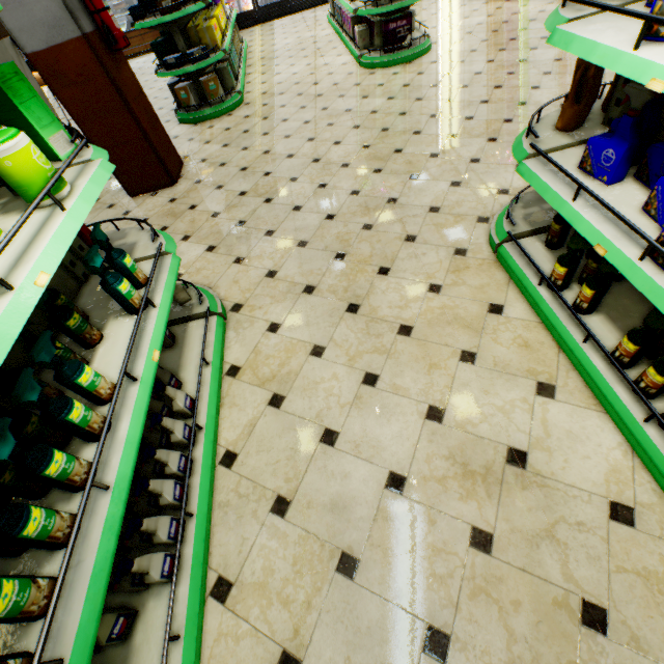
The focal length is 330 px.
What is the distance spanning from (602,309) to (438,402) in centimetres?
109

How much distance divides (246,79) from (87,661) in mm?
8594

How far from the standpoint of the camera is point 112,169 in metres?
1.63

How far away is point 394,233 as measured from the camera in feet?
9.65

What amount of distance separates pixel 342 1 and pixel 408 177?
5094 mm

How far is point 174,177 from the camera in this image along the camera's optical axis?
14.5ft

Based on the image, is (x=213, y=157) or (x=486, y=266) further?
(x=213, y=157)

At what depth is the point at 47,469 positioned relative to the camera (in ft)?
3.62

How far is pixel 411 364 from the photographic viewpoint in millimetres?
2129

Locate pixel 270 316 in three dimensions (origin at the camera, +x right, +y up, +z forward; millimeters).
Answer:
(-490, 119, 2635)

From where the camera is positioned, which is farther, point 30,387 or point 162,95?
point 162,95

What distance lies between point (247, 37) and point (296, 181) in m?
8.77

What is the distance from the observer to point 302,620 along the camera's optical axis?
147cm

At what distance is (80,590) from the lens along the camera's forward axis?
3.41 ft

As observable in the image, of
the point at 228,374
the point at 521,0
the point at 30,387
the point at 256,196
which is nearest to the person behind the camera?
the point at 30,387

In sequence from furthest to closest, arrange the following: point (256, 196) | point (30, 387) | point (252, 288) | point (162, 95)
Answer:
point (162, 95) → point (256, 196) → point (252, 288) → point (30, 387)

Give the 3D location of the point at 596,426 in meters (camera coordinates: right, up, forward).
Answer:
(1.35, -0.49, 1.70)

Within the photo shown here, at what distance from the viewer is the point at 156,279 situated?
196cm

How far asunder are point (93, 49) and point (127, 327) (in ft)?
11.5

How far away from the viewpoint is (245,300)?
9.21 feet

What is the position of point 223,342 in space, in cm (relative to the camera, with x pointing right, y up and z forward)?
(-83, -8, 254)

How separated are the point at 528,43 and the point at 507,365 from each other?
5767 millimetres

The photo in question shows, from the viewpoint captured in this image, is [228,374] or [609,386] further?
[228,374]
